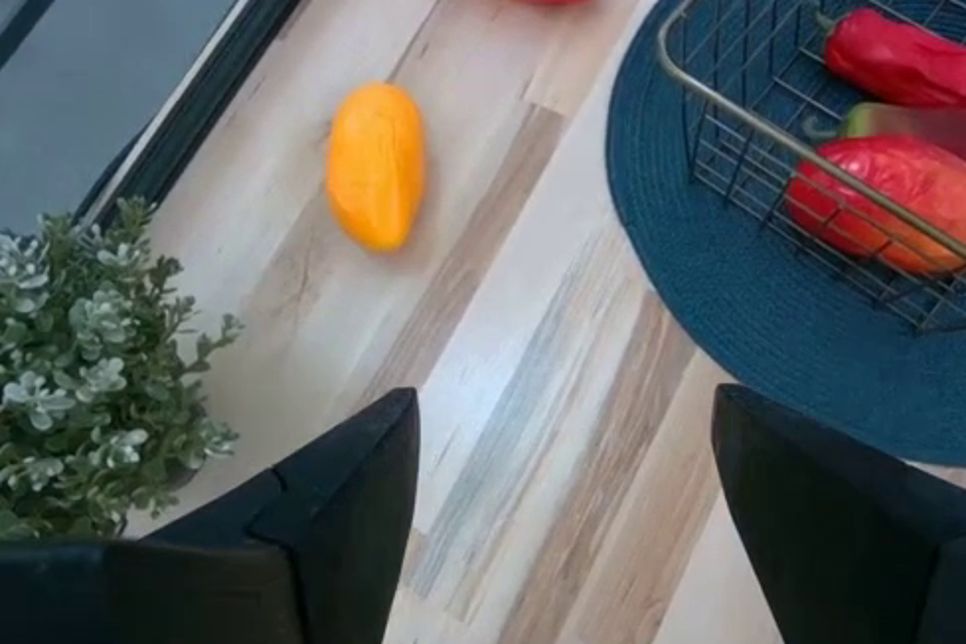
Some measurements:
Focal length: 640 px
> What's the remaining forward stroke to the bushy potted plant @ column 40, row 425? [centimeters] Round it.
9 centimeters or so.
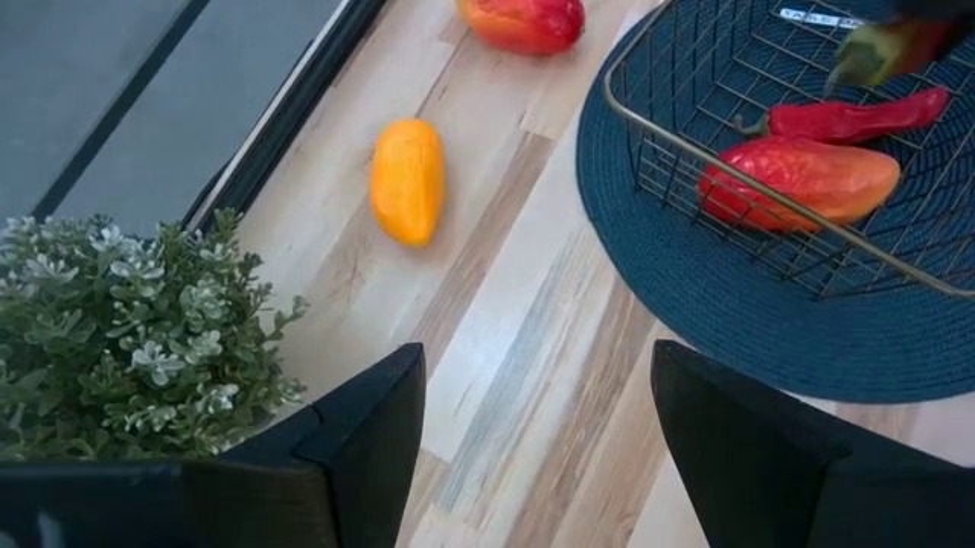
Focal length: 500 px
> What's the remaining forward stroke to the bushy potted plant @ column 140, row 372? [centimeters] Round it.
10 centimeters or so.
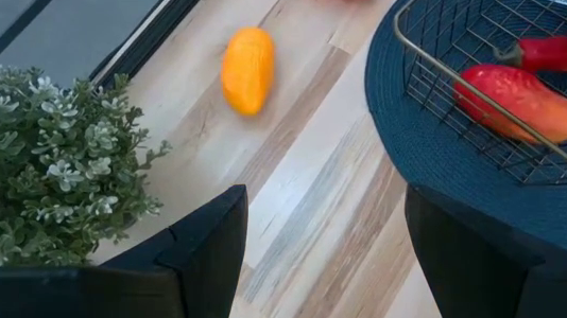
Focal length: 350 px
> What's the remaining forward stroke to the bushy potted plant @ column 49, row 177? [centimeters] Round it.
10 centimeters or so.
